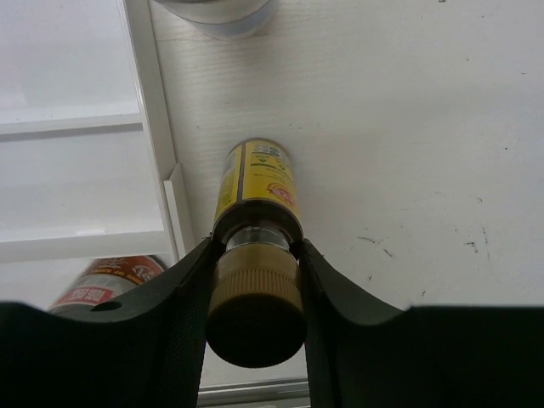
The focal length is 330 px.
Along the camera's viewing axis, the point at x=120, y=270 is 0.21 metres out.
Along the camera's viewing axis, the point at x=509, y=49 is 0.21 metres out.
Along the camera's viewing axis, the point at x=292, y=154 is 0.23 metres out.
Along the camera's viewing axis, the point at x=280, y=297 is 0.09 metres out.
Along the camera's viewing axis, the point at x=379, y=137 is 0.22 metres out.
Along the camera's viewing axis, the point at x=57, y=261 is 0.24 metres out.
